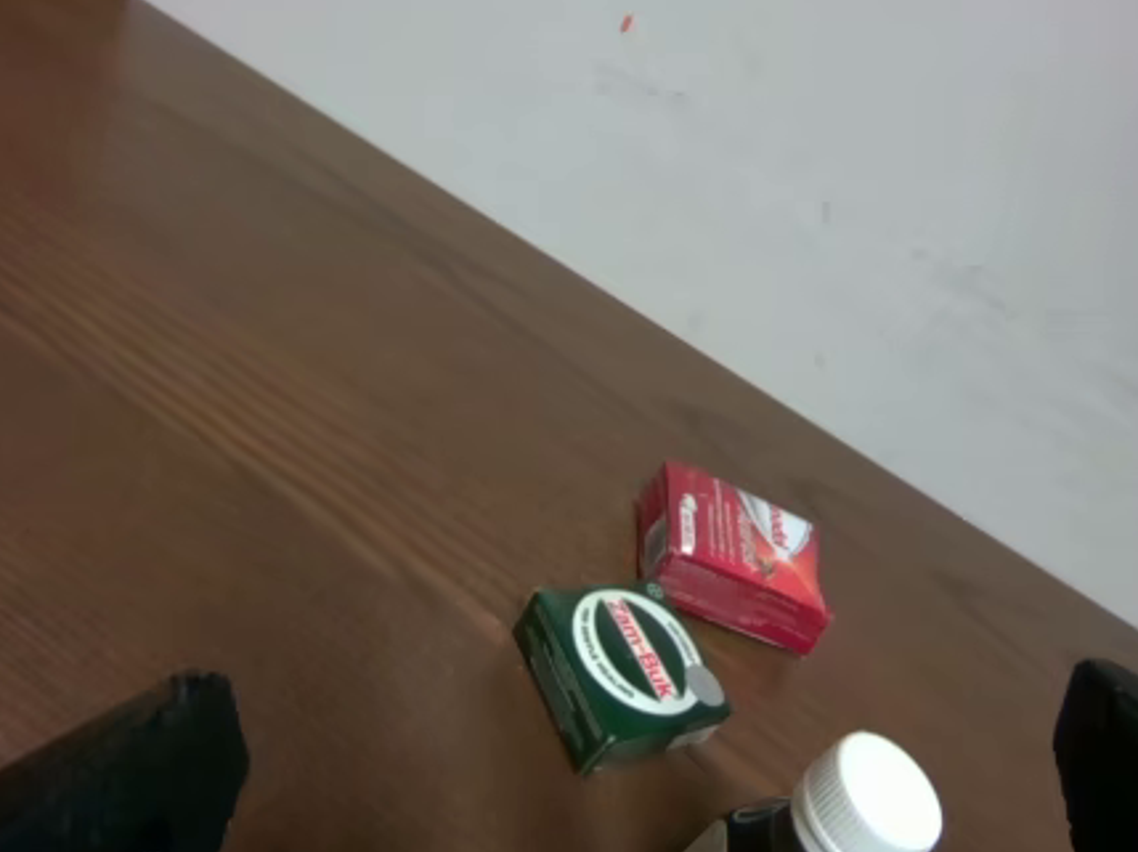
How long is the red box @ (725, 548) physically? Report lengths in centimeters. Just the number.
9.4
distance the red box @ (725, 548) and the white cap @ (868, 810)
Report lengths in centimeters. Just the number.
19.4
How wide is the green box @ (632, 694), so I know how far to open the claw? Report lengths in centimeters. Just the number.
6.1
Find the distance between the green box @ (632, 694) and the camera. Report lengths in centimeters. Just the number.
30.1
